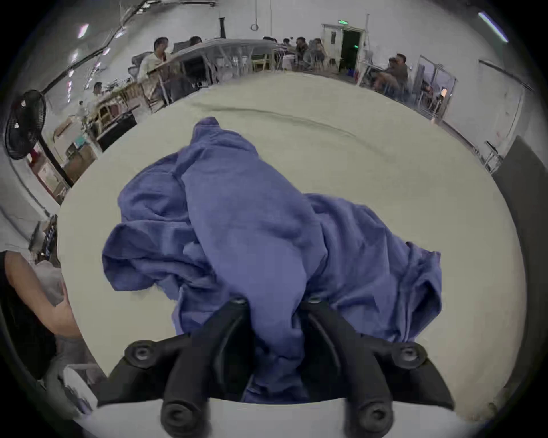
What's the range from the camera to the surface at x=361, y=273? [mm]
149 millimeters.
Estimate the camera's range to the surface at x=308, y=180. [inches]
8.0 inches.
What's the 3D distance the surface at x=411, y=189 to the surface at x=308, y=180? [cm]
18.7 centimeters.
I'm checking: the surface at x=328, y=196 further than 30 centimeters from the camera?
No.
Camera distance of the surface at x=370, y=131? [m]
0.303 meters.
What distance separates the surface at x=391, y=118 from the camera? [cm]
39.9 centimeters.
